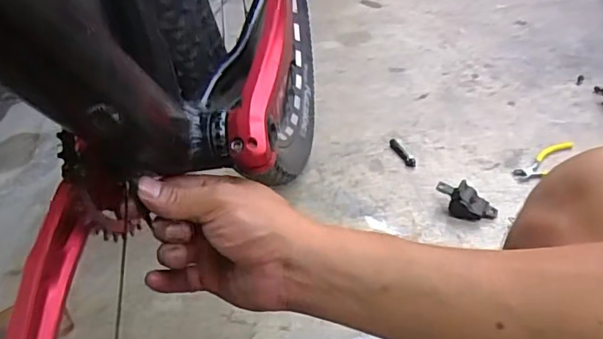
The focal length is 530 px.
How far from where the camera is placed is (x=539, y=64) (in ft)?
3.433

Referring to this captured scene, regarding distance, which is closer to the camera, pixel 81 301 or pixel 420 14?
pixel 81 301

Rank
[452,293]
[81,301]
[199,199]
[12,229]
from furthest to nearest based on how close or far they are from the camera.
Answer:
[12,229], [81,301], [199,199], [452,293]

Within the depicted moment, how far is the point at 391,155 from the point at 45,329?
610 millimetres

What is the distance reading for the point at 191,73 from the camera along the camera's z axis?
18.08 inches

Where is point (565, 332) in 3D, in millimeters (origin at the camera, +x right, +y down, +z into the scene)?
(144, 89, 290)

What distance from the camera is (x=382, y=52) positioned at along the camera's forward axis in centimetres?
114.0

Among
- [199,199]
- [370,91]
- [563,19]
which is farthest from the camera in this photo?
[563,19]

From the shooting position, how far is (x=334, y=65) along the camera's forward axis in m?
1.109

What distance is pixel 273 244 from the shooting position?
33.5 cm

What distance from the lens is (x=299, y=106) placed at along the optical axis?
88.7 cm

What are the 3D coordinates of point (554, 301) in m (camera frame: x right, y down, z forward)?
(0.141, 0.074, 0.298)

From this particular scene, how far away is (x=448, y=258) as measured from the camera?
33.2 cm

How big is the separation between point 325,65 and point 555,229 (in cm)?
78.4

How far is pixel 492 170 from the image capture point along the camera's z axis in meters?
0.802

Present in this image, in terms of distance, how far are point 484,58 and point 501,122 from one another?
0.767 ft

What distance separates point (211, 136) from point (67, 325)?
403 millimetres

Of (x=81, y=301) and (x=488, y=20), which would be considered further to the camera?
(x=488, y=20)

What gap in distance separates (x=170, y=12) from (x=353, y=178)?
1.514ft

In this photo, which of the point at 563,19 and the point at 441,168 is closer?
the point at 441,168

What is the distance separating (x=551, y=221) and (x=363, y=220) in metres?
0.366

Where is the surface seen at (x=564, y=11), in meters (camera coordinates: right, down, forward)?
(0.606, -0.364, 1.228)

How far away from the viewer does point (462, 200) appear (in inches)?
28.28
